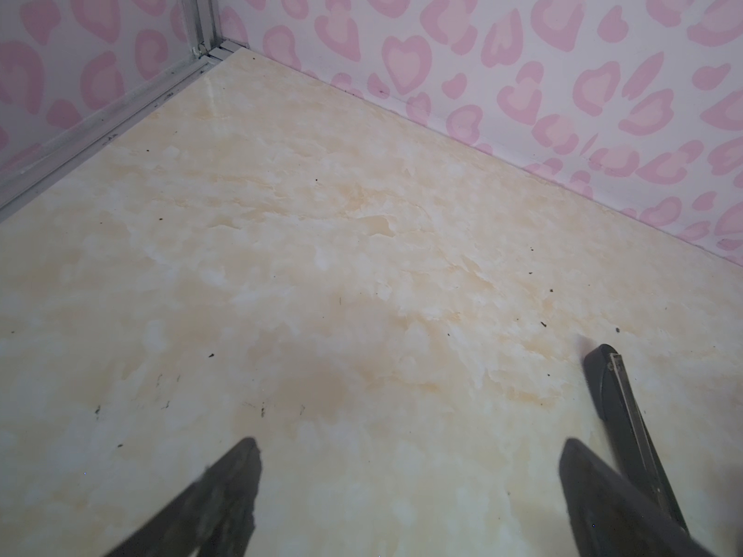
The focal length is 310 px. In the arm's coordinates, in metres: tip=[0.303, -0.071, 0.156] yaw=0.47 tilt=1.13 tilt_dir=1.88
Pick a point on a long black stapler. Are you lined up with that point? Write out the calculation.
Long black stapler: pixel (613, 395)
Where the gripper would land, going straight down: (334, 495)
Gap right in the image ≈ 0.245 m
Gap up in the image ≈ 0.072 m
Image right, in the arm's axes = (cos(yaw), sin(yaw)) = (cos(0.47), sin(0.47)) = (0.892, 0.453)
Image up, in the arm's axes = (-sin(yaw), cos(yaw)) = (-0.453, 0.892)
Move = gap right × image right + gap up × image up = 0.245 × (0.892, 0.453) + 0.072 × (-0.453, 0.892) = (0.186, 0.175) m
Target = tip + move = (0.303, -0.071) + (0.186, 0.175) = (0.489, 0.104) m
Distance to move = √(0.186² + 0.175²) = 0.255 m
Lined up (within 0.02 m)? 0.255 ≥ 0.02, so no
